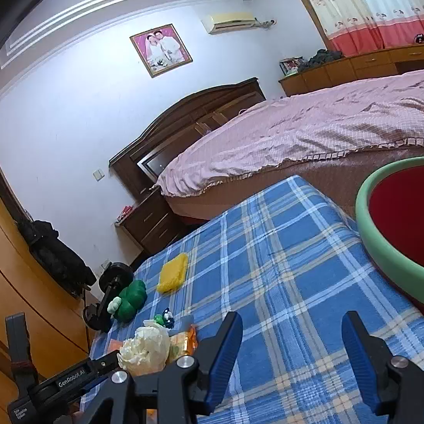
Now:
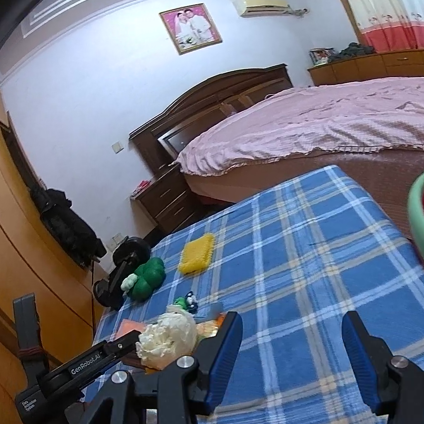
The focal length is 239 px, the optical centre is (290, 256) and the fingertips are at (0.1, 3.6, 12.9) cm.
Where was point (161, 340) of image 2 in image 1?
[138, 351]
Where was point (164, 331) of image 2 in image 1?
[139, 342]
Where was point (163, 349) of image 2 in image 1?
[140, 358]
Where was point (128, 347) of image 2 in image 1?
[111, 364]
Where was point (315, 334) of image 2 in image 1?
[272, 337]
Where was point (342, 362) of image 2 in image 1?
[296, 360]
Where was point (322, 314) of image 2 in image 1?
[277, 318]
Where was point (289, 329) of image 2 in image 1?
[250, 334]
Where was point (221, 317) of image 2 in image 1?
[193, 328]
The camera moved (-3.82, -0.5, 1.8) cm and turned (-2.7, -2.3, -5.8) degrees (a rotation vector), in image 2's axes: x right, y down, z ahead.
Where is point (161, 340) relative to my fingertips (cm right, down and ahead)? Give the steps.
In image 1: (138, 351)
Lens distortion: too large to triangulate
Depth by eye ≈ 18.5 cm
Right of the camera ≈ -11.9 cm
Down from the camera ≈ 7.7 cm
Offset = (right, down, depth) − fingertips = (-11.9, 7.7, 18.5) − (0.1, 3.6, 12.9) = (-12.0, 4.1, 5.6) cm
Between the fingers? no
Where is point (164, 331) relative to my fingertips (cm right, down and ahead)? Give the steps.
In image 1: (139, 342)
Lens distortion: too large to triangulate
Depth by eye ≈ 19.1 cm
Right of the camera ≈ -11.8 cm
Down from the camera ≈ 6.9 cm
Offset = (right, down, depth) − fingertips = (-11.8, 6.9, 19.1) − (0.1, 3.6, 12.9) = (-11.9, 3.3, 6.2) cm
Between the fingers? no
